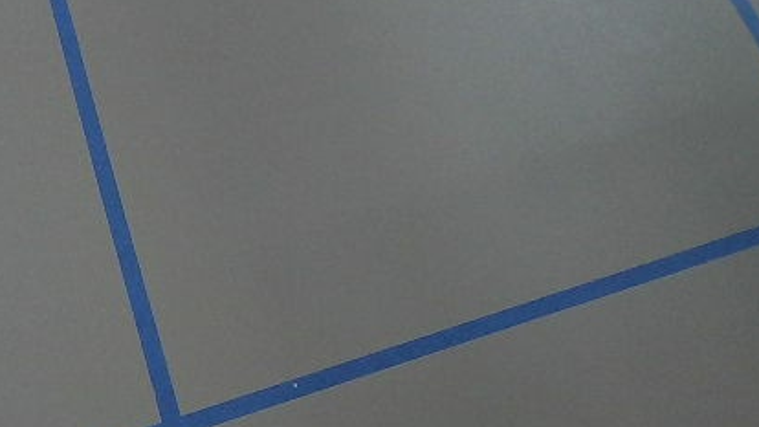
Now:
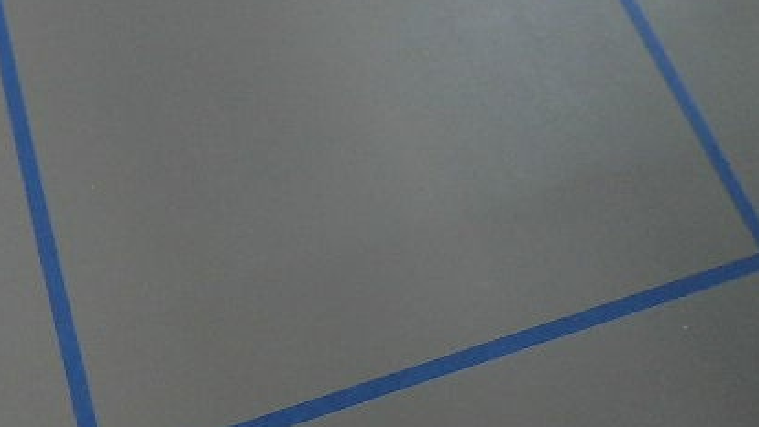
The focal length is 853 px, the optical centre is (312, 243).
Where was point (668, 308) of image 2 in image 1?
[751, 254]
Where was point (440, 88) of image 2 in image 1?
[508, 32]
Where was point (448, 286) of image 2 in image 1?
[521, 234]
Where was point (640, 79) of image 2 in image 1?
[717, 19]
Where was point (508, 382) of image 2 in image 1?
[586, 330]
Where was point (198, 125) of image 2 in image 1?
[261, 75]
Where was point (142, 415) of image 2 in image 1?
[214, 366]
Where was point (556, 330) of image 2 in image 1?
[634, 278]
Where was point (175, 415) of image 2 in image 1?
[247, 365]
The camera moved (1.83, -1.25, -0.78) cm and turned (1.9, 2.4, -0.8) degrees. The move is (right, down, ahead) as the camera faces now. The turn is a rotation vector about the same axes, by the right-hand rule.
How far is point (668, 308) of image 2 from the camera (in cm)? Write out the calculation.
Same point in image 1: (751, 254)
Lens distortion: small
Without the rotation = (751, 254) rotated by (-1.9, -2.4, 0.8) degrees = (707, 288)
Parallax in x = 707 - 668 = 39 px
Pixels from centre = 707 - 312 = 395 px
Depth = (focal length * move right - pixels from centre * move ahead) / parallax = (853 * 1.83 - 395 * (-0.78)) / 39 = (1560.99 - (-308.1)) / 39 = 1869.09 / 39 = 47.9 cm
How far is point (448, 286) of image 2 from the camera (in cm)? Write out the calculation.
Same point in image 1: (521, 234)
Lens distortion: small
Without the rotation = (521, 234) rotated by (-1.9, -2.4, 0.8) degrees = (483, 265)
Parallax in x = 483 - 448 = 35 px
Pixels from centre = 483 - 312 = 171 px
Depth = (focal length * move right - pixels from centre * move ahead) / parallax = (853 * 1.83 - 171 * (-0.78)) / 35 = (1560.99 - (-133.38)) / 35 = 1694.37 / 35 = 48.4 cm
